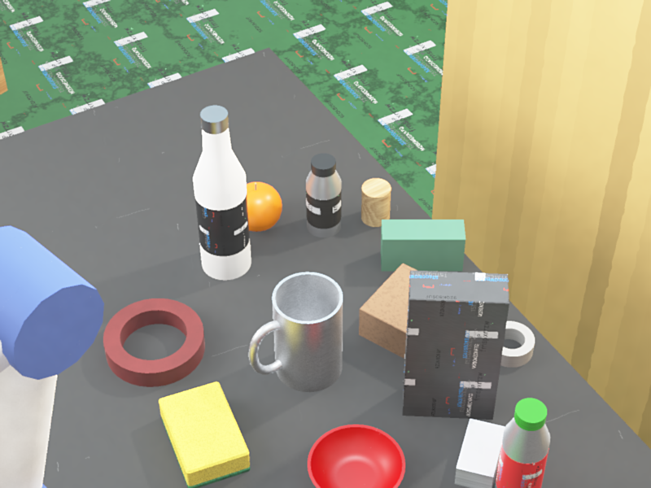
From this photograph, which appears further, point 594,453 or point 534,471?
point 594,453

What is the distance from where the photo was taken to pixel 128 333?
1460 mm

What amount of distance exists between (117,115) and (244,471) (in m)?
0.635

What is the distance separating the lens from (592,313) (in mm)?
1980

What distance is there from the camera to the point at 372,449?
133.2cm

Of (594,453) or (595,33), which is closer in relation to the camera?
(594,453)

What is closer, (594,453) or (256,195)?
(594,453)

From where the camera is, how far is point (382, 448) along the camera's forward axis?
1327 mm

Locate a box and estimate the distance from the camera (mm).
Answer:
(454,343), 1289 mm

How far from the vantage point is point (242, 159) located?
5.535 ft

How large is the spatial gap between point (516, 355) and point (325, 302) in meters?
0.222

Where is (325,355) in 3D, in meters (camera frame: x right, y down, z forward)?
(0.000, 0.121, 1.367)

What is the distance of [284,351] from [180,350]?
0.127m

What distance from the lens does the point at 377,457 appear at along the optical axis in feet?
4.357

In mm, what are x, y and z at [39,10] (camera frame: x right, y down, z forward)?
(-727, -592, 3213)

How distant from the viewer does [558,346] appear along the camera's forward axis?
83.17 inches

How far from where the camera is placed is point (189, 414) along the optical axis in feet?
4.395

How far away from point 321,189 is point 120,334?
0.297m
